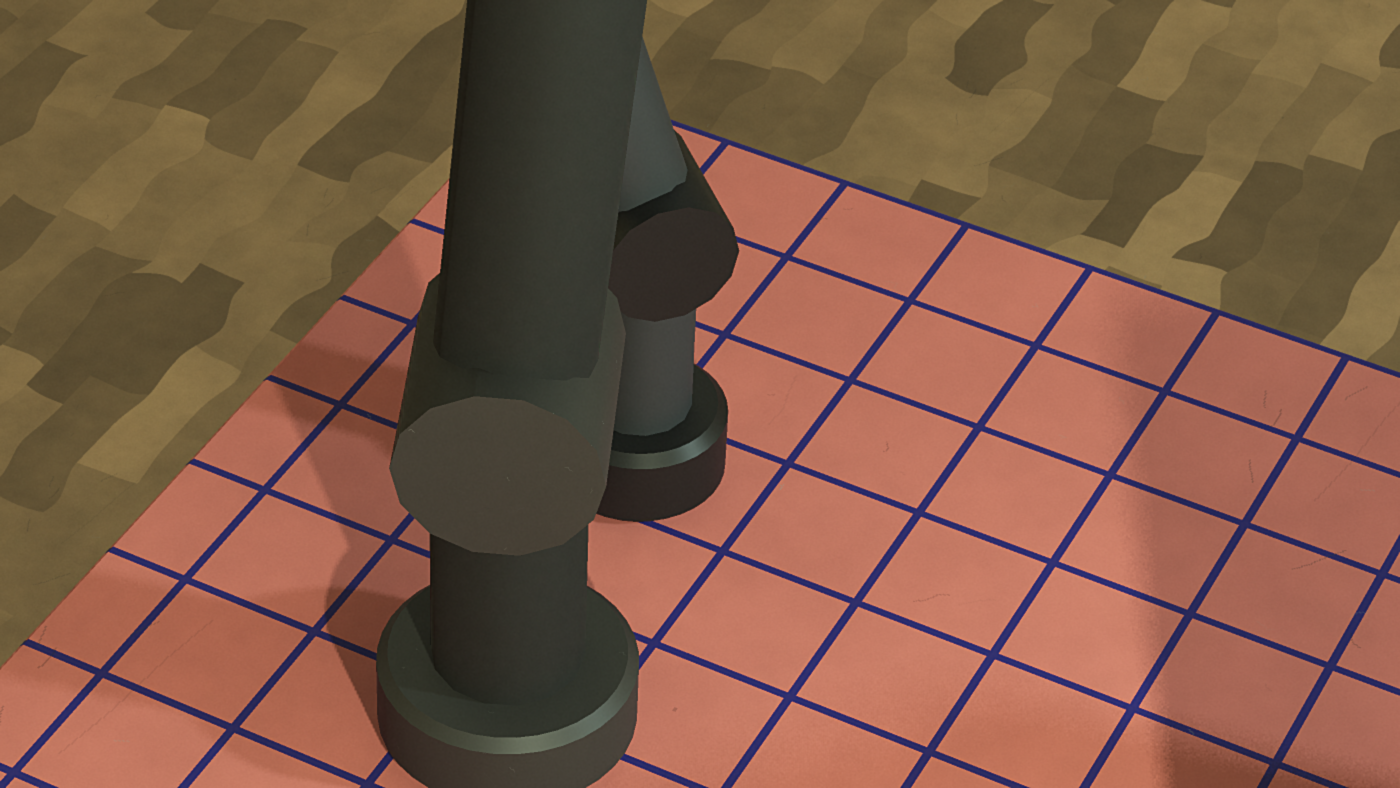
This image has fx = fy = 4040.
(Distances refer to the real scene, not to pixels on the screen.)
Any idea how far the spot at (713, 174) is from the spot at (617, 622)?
0.3 meters
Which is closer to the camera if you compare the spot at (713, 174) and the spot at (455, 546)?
the spot at (455, 546)
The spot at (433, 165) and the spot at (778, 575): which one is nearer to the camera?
the spot at (778, 575)
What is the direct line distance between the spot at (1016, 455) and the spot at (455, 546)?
0.3 meters
